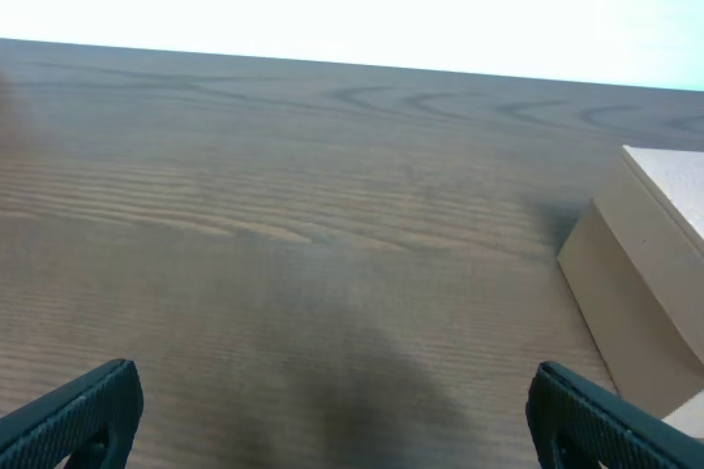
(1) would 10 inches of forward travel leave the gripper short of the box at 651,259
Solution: No
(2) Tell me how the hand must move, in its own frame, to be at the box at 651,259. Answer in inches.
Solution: 6.7 inches right, then 1.5 inches down, then 4.9 inches forward
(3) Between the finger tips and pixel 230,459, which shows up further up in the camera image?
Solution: The finger tips
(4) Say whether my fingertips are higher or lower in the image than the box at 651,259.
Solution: Lower
